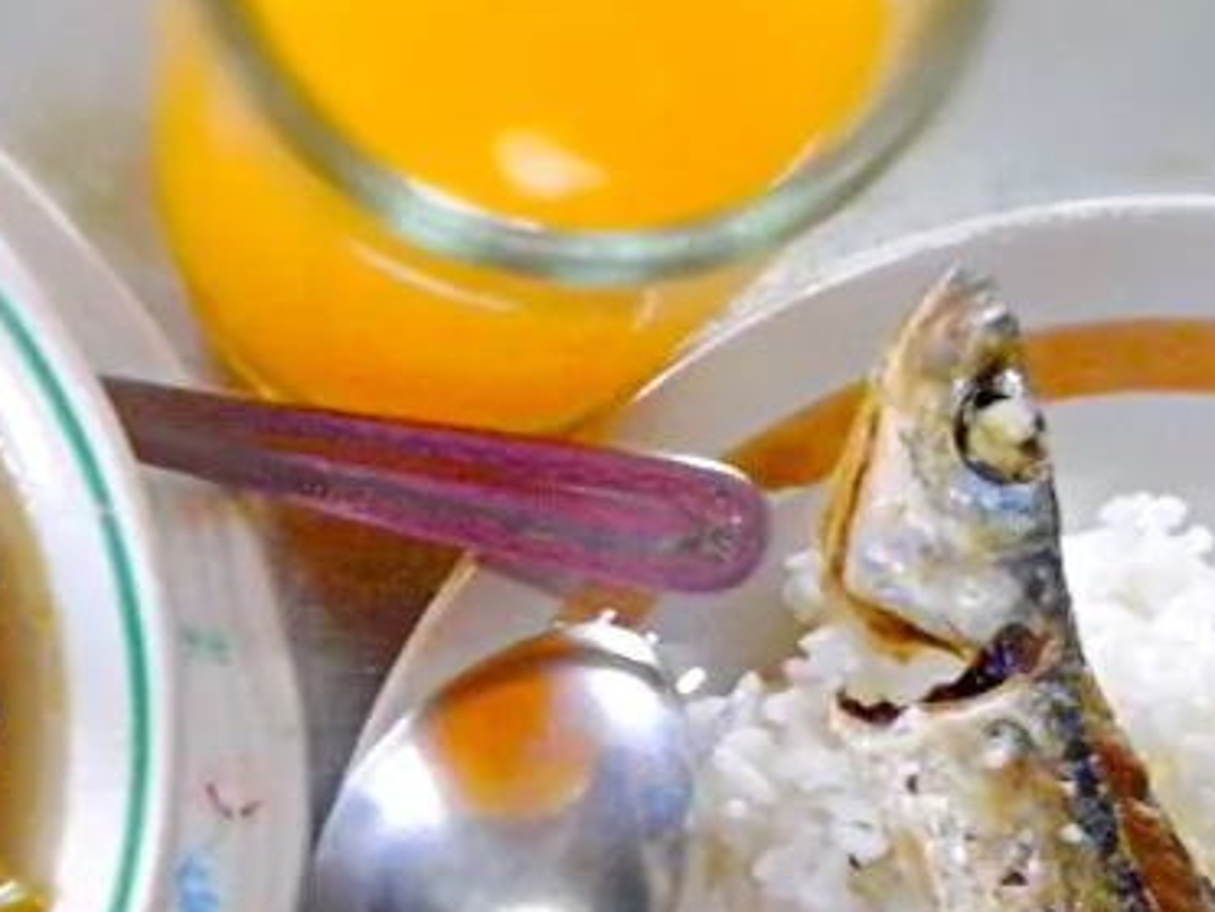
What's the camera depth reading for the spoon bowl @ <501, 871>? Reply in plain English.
The camera is 45.9 centimetres from the spoon bowl @ <501, 871>.
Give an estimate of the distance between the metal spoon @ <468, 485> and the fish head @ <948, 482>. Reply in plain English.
About 5.9 centimetres.
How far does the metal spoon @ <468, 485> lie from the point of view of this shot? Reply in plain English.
Somewhere near 45.8 centimetres.
